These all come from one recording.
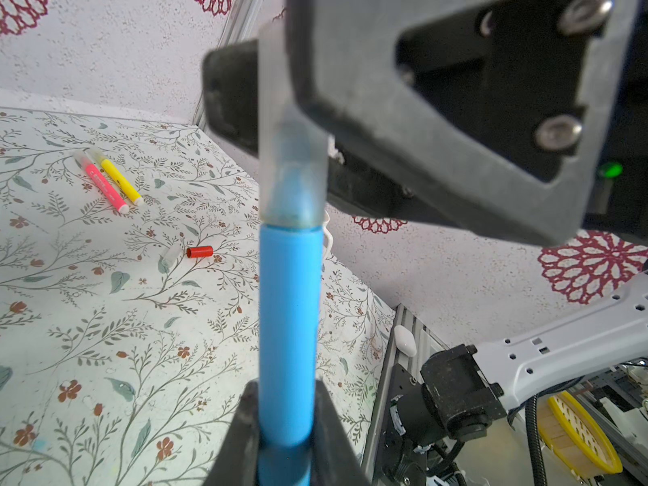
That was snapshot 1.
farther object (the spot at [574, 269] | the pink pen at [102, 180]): spot at [574, 269]
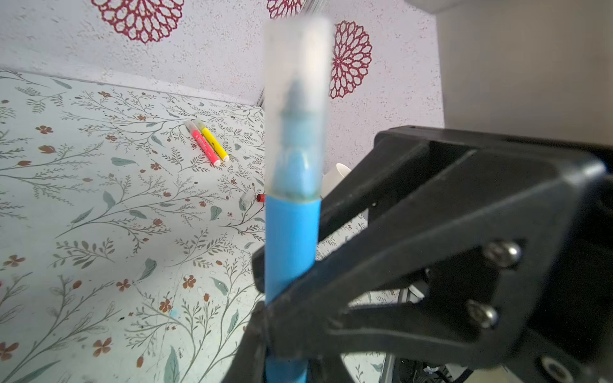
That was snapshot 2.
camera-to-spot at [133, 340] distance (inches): 8.4
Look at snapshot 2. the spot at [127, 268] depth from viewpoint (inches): 9.9
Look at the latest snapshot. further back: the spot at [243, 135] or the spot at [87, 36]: spot at [243, 135]
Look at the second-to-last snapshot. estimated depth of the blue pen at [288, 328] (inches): 2.4
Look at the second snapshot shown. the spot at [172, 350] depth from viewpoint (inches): 8.9
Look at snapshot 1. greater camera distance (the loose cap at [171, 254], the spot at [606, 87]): loose cap at [171, 254]
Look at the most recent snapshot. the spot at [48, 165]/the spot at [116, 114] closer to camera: spot at [48, 165]
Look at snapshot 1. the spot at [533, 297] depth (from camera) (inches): 24.7
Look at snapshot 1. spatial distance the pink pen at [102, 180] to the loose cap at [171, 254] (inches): 6.0
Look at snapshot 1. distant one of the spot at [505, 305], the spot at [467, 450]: spot at [505, 305]
